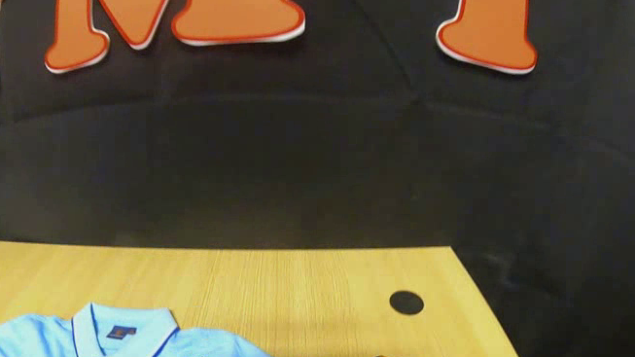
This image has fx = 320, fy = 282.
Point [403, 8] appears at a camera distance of 29.5 centimetres.
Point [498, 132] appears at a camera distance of 38.1 centimetres.
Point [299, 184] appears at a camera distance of 42.1 centimetres.
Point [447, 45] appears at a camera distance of 31.7 centimetres.
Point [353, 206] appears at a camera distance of 44.8 centimetres.
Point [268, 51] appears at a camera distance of 31.9 centimetres.
